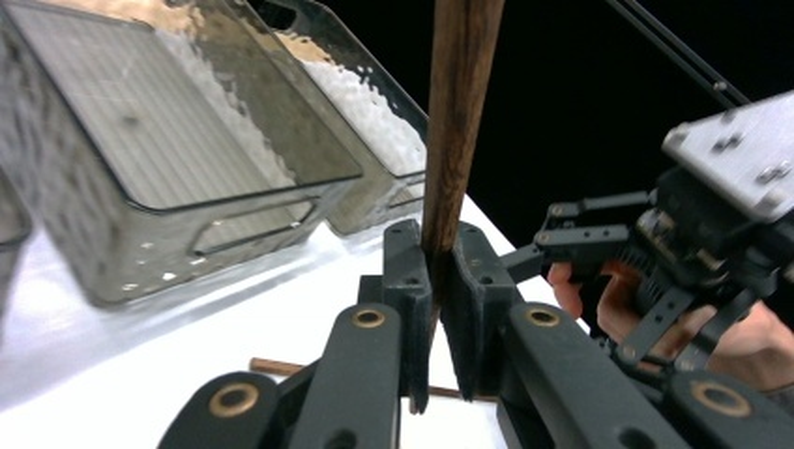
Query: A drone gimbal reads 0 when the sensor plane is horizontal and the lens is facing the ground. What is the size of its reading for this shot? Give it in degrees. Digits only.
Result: 59
